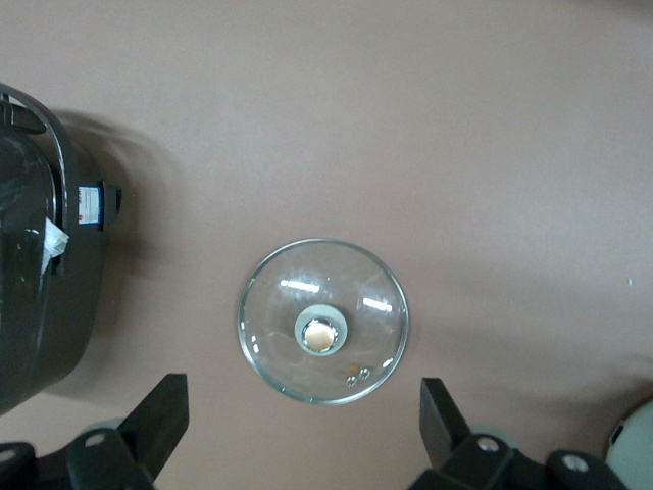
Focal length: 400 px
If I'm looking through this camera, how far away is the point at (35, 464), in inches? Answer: 3.9 in.
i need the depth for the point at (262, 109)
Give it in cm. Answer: 54.0 cm.
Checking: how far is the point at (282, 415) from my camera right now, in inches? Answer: 23.0 in.
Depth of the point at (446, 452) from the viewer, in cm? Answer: 11.7 cm.
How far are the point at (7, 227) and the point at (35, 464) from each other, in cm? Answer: 40.4 cm.
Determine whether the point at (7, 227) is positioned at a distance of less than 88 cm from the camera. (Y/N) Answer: Y.
